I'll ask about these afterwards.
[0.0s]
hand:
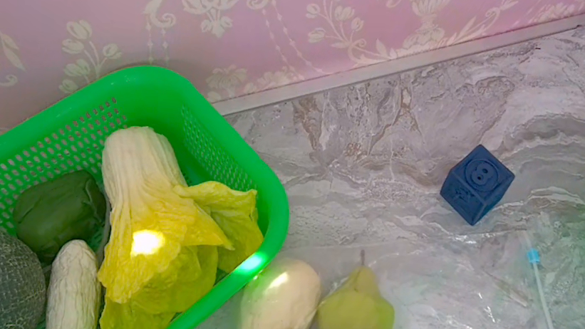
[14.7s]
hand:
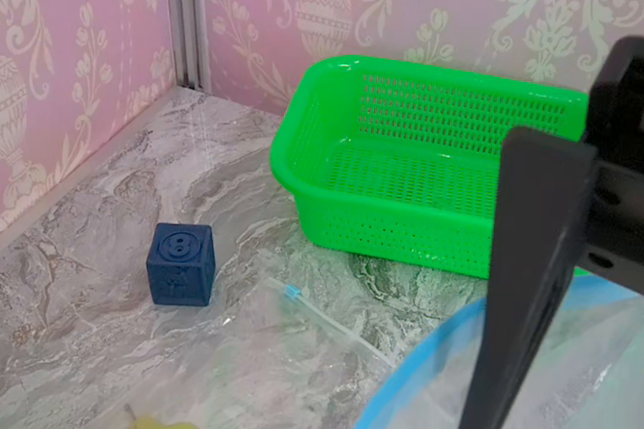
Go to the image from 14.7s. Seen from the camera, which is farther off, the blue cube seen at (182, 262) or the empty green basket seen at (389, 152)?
empty green basket
